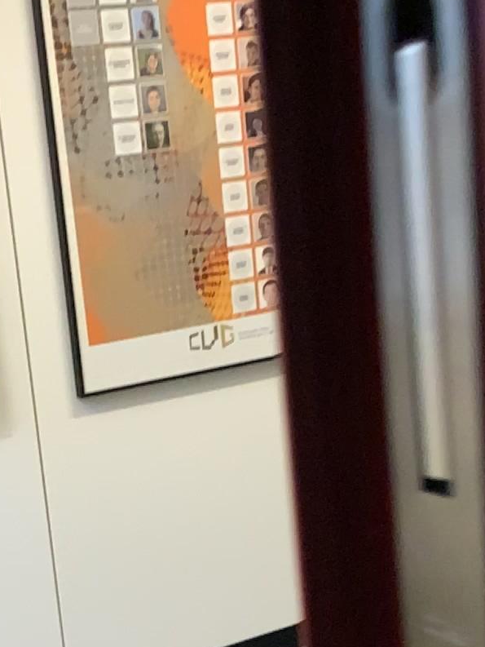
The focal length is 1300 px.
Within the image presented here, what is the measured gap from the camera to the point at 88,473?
3249mm

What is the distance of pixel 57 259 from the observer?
3145mm

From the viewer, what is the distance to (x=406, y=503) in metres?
0.29

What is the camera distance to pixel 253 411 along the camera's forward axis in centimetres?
352

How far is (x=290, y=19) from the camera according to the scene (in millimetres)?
282

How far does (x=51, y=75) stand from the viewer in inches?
122

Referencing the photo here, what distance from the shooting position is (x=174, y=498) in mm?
3408

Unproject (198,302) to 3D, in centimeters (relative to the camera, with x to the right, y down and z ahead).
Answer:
(-11, -6, 338)

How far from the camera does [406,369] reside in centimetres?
28

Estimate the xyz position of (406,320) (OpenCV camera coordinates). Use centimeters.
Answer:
(3, 0, 28)

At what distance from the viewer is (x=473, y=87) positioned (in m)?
0.28
